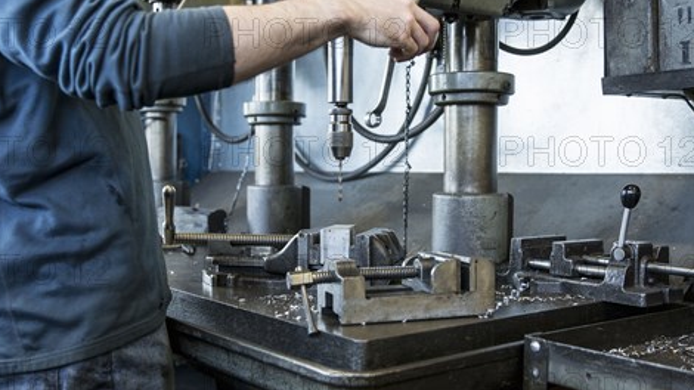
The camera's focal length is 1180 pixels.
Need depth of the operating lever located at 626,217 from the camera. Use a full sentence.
Along the camera's viewing axis, the operating lever located at 626,217 is 5.0ft out.

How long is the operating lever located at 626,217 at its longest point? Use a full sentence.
In the real world, the longest dimension of the operating lever located at 626,217 is about 0.3ft.

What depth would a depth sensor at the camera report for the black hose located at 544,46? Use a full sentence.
In this image, the depth of the black hose located at 544,46 is roughly 6.4ft.

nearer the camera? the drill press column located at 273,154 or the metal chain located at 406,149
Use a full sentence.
The nearer to the camera, of the drill press column located at 273,154 and the metal chain located at 406,149, is the metal chain.

